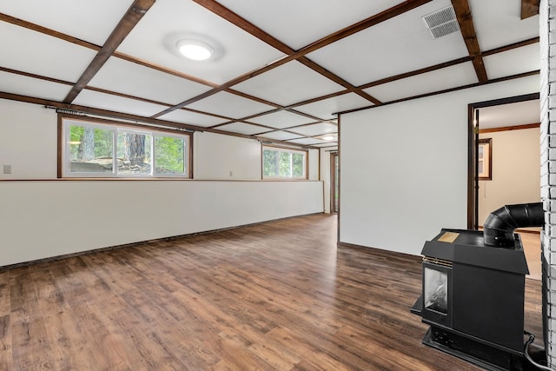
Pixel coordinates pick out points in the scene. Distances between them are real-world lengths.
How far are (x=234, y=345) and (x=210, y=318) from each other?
0.45 meters

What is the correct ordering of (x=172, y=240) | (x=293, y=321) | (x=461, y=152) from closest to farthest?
1. (x=293, y=321)
2. (x=461, y=152)
3. (x=172, y=240)

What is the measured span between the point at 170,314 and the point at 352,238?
3160 mm

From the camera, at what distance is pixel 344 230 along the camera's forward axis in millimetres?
4574

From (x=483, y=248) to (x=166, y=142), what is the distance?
5.42 m

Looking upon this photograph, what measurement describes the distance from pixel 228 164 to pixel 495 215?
5.42 meters

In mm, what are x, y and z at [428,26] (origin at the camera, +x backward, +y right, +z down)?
(-2059, 1211, -1277)

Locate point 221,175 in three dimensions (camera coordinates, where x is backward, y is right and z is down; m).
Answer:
(-6.27, -1.39, -0.26)

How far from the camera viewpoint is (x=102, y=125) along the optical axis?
4539 mm

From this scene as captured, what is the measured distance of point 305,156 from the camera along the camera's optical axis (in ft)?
29.2

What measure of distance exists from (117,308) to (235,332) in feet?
3.98

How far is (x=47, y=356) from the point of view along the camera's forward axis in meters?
1.74

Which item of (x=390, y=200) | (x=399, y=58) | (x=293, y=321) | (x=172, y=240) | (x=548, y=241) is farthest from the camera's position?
(x=172, y=240)

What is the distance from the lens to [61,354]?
1753 millimetres

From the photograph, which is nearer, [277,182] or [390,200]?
[390,200]

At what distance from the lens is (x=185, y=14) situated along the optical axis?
75.5 inches

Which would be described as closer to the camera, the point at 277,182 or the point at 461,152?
the point at 461,152

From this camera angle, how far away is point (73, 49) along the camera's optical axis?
242cm

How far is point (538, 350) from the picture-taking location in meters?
1.76

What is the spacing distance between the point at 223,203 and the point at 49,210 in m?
3.12

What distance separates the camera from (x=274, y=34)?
2154 mm

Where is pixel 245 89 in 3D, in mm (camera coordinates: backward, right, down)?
(-3420, -435, -1287)

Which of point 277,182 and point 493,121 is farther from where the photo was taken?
point 277,182
